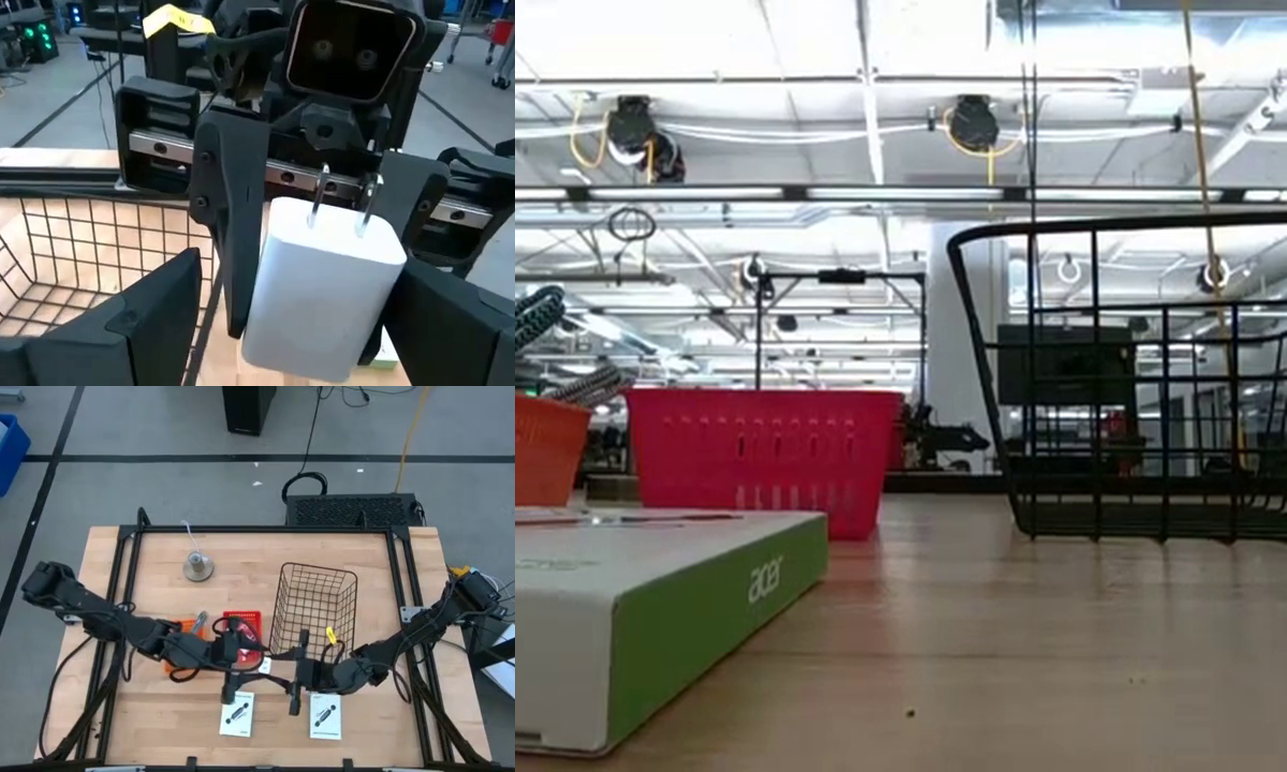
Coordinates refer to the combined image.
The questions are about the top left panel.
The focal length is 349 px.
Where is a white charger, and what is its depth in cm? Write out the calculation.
Position in the image: (324, 282)
Endpoints: (260, 258), (392, 287)
Apparent size = √((392 - 260)² + (287 - 258)²) = 135 px
Real size ≈ 3.3 cm
Distance = focal length · real size / apparent size = 349 · 3.3 / 135 = 8.5 cm
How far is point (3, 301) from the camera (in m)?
0.415
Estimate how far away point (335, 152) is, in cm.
16.5
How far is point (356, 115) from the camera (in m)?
0.171
